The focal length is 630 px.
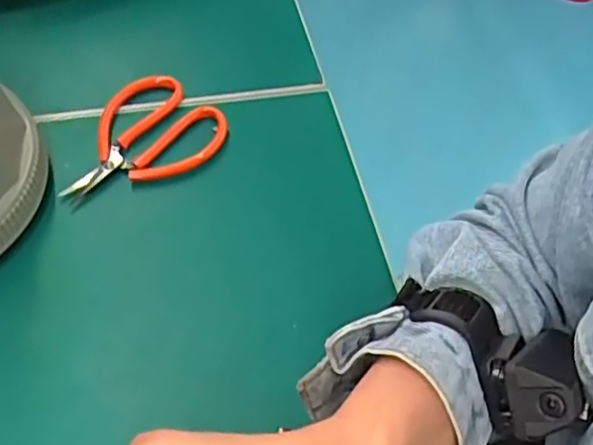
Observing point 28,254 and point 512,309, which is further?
point 28,254

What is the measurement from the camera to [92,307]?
36.4 cm

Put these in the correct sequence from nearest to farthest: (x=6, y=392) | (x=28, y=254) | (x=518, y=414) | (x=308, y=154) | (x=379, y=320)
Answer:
1. (x=518, y=414)
2. (x=379, y=320)
3. (x=6, y=392)
4. (x=28, y=254)
5. (x=308, y=154)

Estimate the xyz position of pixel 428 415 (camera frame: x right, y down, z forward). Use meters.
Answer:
(0.055, 0.081, 0.265)

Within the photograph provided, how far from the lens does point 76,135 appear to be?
42.7cm

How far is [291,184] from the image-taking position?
1.372ft

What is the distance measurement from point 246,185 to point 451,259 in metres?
0.151

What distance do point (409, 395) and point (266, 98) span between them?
0.261 metres

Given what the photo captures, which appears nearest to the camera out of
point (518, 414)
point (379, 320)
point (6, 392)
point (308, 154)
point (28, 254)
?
point (518, 414)

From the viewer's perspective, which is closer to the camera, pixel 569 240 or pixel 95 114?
pixel 569 240

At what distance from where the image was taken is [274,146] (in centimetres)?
42.7

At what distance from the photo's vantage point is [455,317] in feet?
0.956

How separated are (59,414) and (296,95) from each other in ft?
0.846

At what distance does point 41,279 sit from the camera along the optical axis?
0.371 metres

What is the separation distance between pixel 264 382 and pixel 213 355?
0.111 feet

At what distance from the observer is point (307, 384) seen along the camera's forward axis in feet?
0.995

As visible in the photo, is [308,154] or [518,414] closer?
[518,414]

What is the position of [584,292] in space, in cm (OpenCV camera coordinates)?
(13.6, 3.3, 29.5)

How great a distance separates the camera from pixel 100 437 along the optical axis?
0.338m

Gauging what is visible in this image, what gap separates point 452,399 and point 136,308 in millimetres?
193

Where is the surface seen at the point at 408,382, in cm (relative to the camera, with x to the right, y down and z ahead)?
(4.7, 6.8, 26.6)

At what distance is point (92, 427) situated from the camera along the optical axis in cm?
33.8
